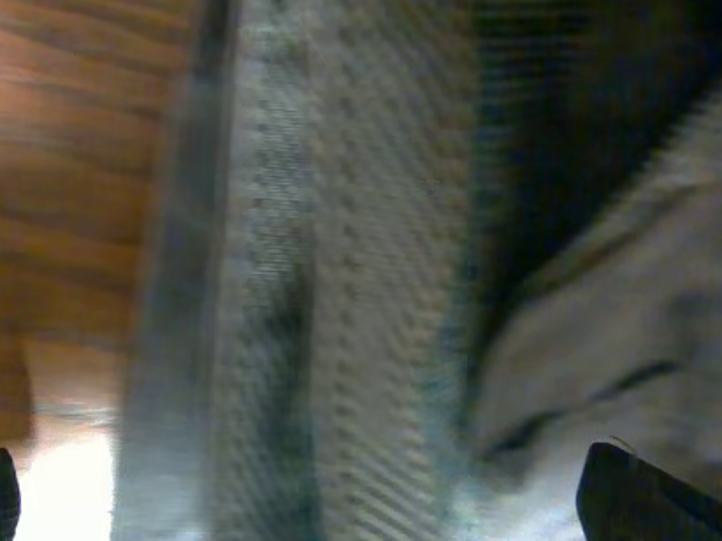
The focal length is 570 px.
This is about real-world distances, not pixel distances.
**Question:** distance from the spot at pixel (81, 199) to the spot at pixel (16, 262)? Use a full sentence.
**Answer:** The estimated distance from the spot at pixel (16, 262) to the spot at pixel (81, 199) is 1.7 centimeters.

**Question:** Work out how far the spot at pixel (598, 469) is from the camera's viewpoint. Use a full sentence.
**Answer:** In this image, the depth of the spot at pixel (598, 469) is roughly 9.5 centimeters.

**Question:** Which sits closer to the camera, the spot at pixel (148, 496) or the spot at pixel (613, 478), in this frame? Use a full sentence.
**Answer:** Between the spot at pixel (148, 496) and the spot at pixel (613, 478), the lens is nearest to the spot at pixel (613, 478).

**Question:** What's the distance from my viewpoint to the spot at pixel (81, 199)? Use a full sentence.
**Answer:** The range from the camera to the spot at pixel (81, 199) is 10.4 centimeters.

**Question:** What is the depth value of the spot at pixel (81, 294)? Use a full sentence.
**Answer:** The spot at pixel (81, 294) appears at a camera distance of 10.4 centimeters.

**Question:** what's the real distance the spot at pixel (613, 478) to the spot at pixel (109, 57)
Use a full sentence.
**Answer:** Measured in 3D, the distance from the spot at pixel (613, 478) to the spot at pixel (109, 57) is 11.3 centimeters.

**Question:** What is the depth value of the spot at pixel (109, 57)? Use a full sentence.
**Answer:** The depth at the spot at pixel (109, 57) is 10.4 centimeters.

**Question:** Report the depth value at the spot at pixel (16, 262). Tell me briefly.
**Answer:** The depth of the spot at pixel (16, 262) is 10.0 centimeters.

